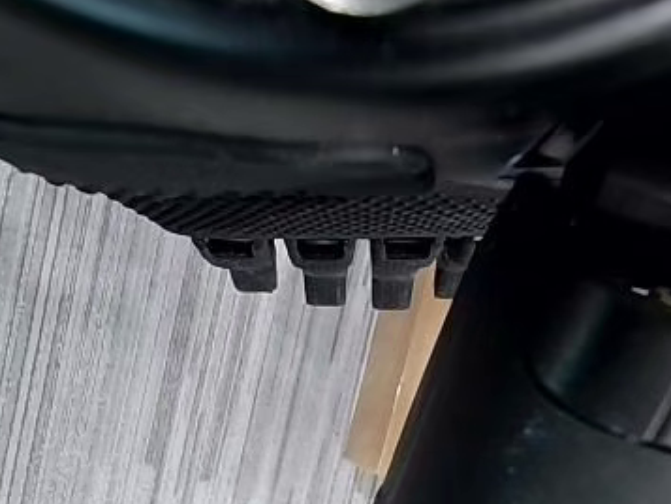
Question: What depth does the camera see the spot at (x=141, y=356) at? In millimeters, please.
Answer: 746 mm

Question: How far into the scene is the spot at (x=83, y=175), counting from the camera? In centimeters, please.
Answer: 6.8 cm

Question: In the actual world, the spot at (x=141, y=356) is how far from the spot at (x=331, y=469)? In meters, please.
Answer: 0.525 m

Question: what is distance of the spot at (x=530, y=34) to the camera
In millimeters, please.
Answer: 49 mm

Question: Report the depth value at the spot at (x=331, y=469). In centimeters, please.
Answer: 109.9 cm

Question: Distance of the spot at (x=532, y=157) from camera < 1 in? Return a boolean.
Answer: false

